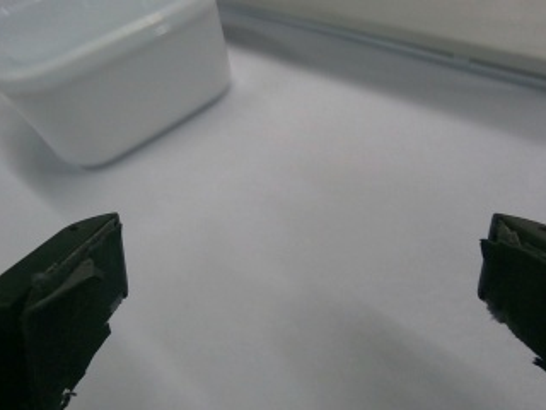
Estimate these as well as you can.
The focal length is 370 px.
What's the camera's distance to the container near (96, 77)? Tell me briefly. Answer: It's 17.5 cm away.
For this image, determine the depth of pixel (115, 204). Tell me briefly. Answer: Close to 18.9 cm.
Which sits in front relative to the camera, pixel (232, 243) or pixel (120, 166)? Tell me briefly. Answer: Pixel (232, 243) sits closer.
How far does the container near (96, 77) sit from pixel (120, 166)? Tell me briefly. Answer: About 5.0 cm, straight-line.
How far apart are pixel (115, 204) and pixel (391, 69) in real space, point to point? Tell me briefly. Answer: About 17.7 cm.
checking depth order, pixel (352, 386) or pixel (391, 69) nearer the camera? Tell me briefly. Answer: Going with pixel (352, 386).
what is distance of pixel (23, 192) to the camera
Tell me briefly. Answer: Estimated at 20.3 cm.
Does pixel (267, 277) fall at a range of less than 10 cm from the camera? Answer: no
